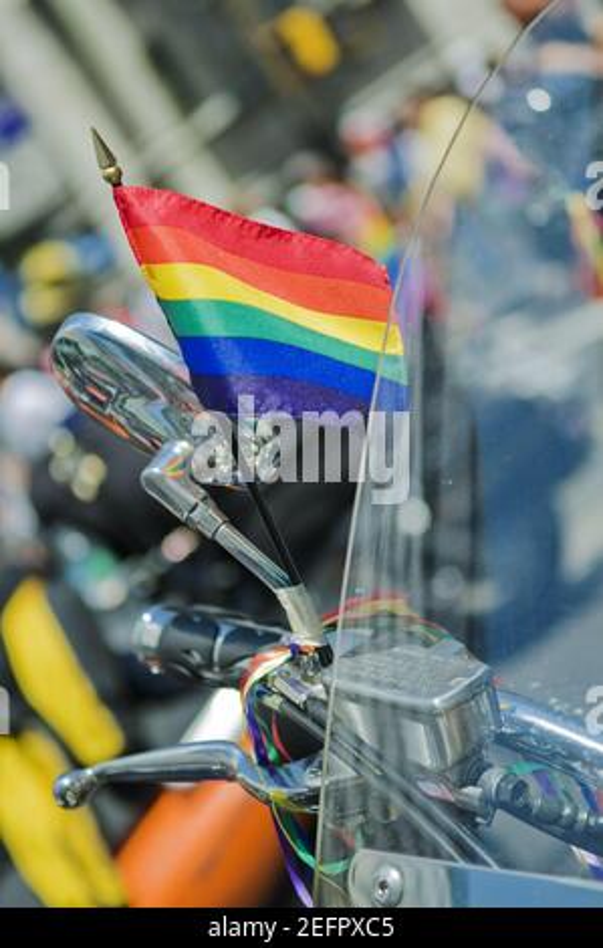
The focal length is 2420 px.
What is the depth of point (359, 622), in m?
1.199
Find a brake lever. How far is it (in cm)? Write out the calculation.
Position in the image: (198, 769)
Edges: (59, 777), (319, 777)
Apparent span = 319 - 59 = 260 px
True span ~ 13.5 cm
Distance from the camera = focal length * true span / apparent span = 2420 * 13.5 / 260 = 125.7 cm
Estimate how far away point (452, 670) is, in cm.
117.3
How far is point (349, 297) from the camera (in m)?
1.314
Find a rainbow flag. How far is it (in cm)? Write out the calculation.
Position in the image: (265, 307)
Edges: (115, 200), (406, 396)
Apparent span = sqrt((406 - 115)**2 + (396 - 200)**2) = 351 px
True span ~ 18.3 cm
Distance from the camera = focal length * true span / apparent span = 2420 * 18.3 / 351 = 126.2 cm
